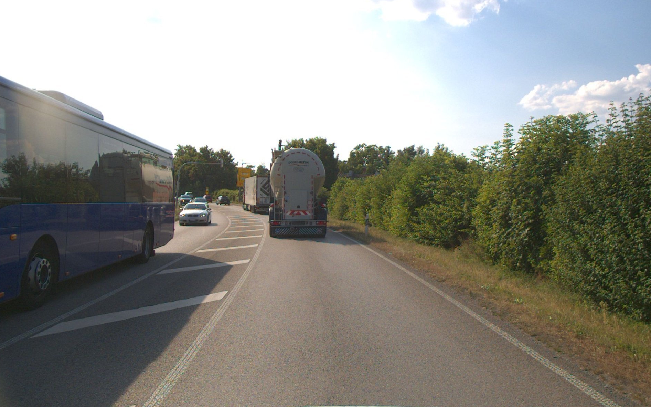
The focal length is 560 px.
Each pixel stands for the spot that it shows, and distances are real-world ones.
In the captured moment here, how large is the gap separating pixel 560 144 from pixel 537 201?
49.4 inches

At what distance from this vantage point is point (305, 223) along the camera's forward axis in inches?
938

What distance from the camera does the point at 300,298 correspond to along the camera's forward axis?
29.8ft

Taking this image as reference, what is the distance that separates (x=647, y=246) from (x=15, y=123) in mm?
8289

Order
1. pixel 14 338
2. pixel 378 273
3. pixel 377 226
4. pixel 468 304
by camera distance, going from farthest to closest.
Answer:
pixel 377 226
pixel 378 273
pixel 468 304
pixel 14 338

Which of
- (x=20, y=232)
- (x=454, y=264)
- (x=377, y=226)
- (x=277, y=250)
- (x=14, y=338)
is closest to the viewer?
(x=14, y=338)

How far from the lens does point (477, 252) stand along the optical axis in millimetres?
15254

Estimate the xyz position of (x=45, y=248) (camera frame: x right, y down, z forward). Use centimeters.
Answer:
(-391, 60, 782)

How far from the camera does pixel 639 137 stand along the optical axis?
331 inches

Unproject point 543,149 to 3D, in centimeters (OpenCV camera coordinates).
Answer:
(474, -112, 1201)

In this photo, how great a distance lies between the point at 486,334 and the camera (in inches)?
265

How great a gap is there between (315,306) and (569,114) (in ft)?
26.6

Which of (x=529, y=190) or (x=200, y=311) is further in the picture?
(x=529, y=190)

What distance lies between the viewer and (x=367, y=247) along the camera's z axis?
1888cm

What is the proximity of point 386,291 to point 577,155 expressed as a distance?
4340mm

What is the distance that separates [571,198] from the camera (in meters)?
9.73

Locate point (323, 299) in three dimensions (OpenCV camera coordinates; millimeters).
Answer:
(-34, 1452, 8799)

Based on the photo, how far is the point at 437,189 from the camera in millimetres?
20836

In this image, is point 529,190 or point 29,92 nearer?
point 29,92

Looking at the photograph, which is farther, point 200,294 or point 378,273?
point 378,273

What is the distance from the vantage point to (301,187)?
78.6 ft

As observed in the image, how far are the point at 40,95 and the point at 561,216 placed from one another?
9.21m

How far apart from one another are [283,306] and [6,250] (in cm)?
374
